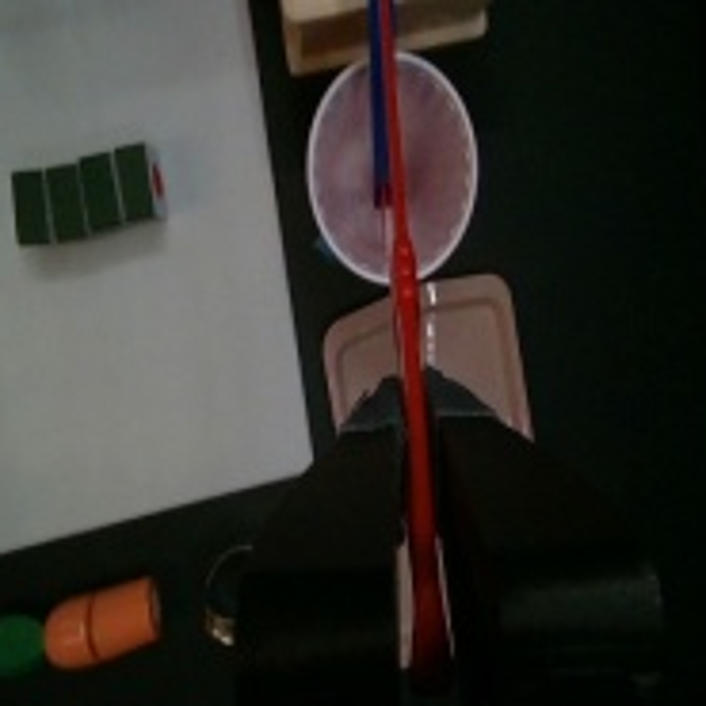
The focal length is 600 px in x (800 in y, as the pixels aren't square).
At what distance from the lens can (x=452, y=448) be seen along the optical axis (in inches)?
4.02

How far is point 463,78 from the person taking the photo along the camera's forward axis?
45.3 cm

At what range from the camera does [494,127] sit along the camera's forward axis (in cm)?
45.9

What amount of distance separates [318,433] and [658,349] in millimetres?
288

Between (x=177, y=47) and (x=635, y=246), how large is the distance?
1.233 ft

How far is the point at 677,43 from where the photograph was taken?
0.464 m

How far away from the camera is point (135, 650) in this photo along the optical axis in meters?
0.475

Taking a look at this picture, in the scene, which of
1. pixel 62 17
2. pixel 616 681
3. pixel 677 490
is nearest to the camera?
pixel 616 681

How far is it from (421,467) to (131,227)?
38.3cm

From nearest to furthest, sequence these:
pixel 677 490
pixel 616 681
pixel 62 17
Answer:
pixel 616 681 < pixel 62 17 < pixel 677 490

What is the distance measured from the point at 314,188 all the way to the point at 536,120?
0.210 metres

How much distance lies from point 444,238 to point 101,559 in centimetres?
31.9

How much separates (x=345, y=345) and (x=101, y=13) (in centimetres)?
24.9

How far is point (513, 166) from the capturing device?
46.3 centimetres

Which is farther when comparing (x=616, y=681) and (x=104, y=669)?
(x=104, y=669)

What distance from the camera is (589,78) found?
0.461 metres

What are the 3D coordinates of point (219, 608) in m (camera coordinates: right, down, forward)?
(-0.101, 0.145, 0.459)

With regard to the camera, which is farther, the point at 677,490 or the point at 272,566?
the point at 677,490

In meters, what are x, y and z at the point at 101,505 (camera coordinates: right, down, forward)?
(-0.190, 0.086, 0.462)

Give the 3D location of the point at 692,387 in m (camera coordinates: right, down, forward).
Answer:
(0.291, 0.022, 0.493)

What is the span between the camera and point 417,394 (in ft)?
0.404

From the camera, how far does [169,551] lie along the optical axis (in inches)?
18.51

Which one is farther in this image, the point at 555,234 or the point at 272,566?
the point at 555,234
